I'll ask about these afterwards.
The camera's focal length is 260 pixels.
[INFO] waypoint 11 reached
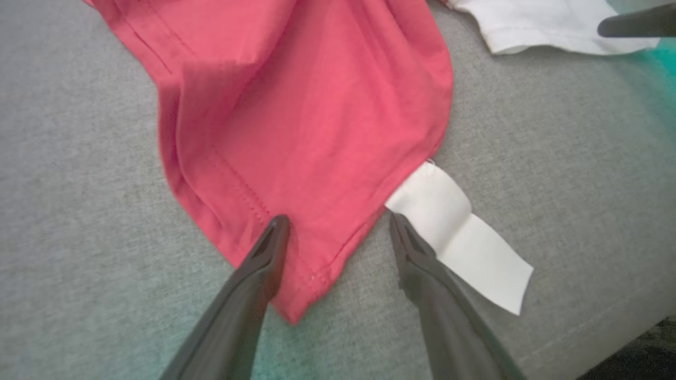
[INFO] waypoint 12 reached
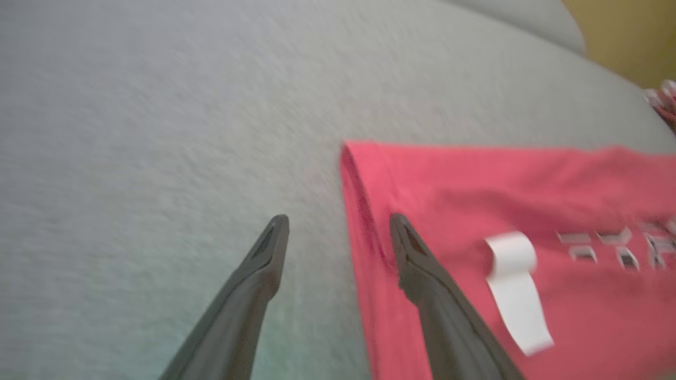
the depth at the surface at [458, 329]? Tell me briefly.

It's about 0.063 m away.

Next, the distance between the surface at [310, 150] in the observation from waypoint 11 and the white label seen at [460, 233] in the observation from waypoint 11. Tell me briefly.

About 0.069 m apart.

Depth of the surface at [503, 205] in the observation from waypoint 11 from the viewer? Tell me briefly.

Somewhere near 0.109 m.

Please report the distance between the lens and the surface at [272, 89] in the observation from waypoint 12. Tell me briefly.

Close to 0.147 m.

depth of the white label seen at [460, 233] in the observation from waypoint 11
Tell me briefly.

It's roughly 0.101 m from the lens.

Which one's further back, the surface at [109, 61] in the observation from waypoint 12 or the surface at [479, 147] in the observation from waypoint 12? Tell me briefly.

Farther: the surface at [479, 147] in the observation from waypoint 12

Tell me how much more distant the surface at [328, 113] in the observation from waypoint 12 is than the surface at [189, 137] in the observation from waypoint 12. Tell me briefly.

About 0.027 m.

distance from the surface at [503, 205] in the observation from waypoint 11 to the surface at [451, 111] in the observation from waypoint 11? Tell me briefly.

The distance is about 0.050 m.

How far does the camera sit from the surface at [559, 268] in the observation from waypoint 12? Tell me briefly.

0.143 m from the camera.

